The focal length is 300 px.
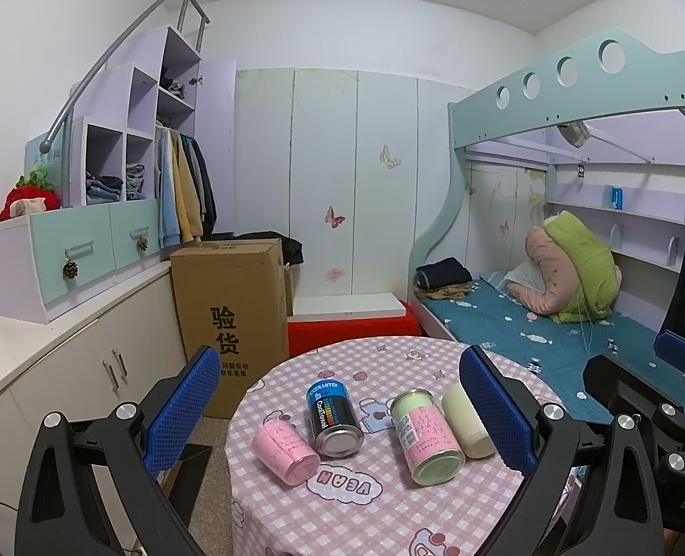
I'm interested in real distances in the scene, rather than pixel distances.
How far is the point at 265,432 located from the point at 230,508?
0.860 metres

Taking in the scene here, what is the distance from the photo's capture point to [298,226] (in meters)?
1.792

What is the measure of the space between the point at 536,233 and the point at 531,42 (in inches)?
69.96

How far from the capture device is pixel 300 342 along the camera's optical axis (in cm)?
156.2

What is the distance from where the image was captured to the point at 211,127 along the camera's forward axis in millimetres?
1490

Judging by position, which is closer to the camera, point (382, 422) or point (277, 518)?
point (277, 518)

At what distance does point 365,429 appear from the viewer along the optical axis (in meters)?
0.413

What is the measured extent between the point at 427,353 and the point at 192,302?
940 mm

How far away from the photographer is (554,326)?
1253 millimetres

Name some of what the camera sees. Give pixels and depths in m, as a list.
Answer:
- blue can [335,418]: 0.354 m
- pink-and-green can [428,435]: 0.313 m
- cream cup [467,421]: 0.337 m
- pink cup [285,448]: 0.307 m

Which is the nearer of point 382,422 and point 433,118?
point 382,422

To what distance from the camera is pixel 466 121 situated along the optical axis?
148.2 cm

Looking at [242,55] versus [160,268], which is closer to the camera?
[160,268]

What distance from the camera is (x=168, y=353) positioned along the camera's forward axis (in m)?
1.049

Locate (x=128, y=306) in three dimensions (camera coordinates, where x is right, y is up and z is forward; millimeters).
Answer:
(-690, -102, 797)

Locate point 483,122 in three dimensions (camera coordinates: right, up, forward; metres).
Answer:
(0.748, 0.811, 1.318)

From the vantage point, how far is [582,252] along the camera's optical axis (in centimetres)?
125.0

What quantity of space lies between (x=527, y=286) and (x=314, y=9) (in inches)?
88.39
